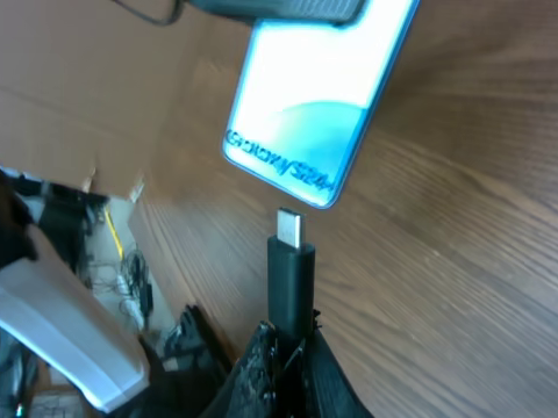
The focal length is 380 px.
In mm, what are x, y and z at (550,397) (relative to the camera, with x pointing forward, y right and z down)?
(262, 197, 137)

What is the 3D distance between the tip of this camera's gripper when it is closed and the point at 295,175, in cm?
12.0

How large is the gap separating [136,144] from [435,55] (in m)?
0.691

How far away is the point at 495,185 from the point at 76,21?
0.768 metres

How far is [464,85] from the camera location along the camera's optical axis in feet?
1.207

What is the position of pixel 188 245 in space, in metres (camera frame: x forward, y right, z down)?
(0.691, -0.162, 0.066)

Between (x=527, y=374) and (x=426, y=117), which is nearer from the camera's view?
(x=527, y=374)

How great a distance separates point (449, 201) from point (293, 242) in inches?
12.31

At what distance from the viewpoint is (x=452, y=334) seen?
0.322 m

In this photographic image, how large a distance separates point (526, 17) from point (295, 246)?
1.280ft

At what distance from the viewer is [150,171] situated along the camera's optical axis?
0.908m

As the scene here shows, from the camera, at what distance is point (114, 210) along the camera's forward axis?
339.8cm

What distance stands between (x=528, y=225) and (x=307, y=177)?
215mm

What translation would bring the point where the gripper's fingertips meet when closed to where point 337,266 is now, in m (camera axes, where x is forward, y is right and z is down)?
(0.338, 0.064, 0.032)

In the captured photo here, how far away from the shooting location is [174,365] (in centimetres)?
52.9

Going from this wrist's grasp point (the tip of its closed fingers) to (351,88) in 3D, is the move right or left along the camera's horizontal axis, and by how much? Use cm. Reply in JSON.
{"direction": "right", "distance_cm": 3.1}

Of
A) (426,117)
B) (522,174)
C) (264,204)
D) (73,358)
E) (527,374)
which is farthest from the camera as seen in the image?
(264,204)

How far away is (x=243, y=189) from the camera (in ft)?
1.998

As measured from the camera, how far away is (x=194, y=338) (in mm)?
556

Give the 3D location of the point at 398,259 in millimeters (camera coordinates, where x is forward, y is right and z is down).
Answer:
(378, 121, 51)

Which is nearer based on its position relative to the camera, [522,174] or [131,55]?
[522,174]

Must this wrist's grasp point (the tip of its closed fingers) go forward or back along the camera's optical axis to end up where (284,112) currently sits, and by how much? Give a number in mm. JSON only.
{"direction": "forward", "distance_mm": 106}

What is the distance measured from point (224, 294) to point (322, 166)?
0.424m

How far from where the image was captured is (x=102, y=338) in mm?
354

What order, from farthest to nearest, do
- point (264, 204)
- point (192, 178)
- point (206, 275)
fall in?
point (192, 178)
point (206, 275)
point (264, 204)

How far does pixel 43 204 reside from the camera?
3.355 metres

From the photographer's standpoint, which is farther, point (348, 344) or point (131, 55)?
point (131, 55)
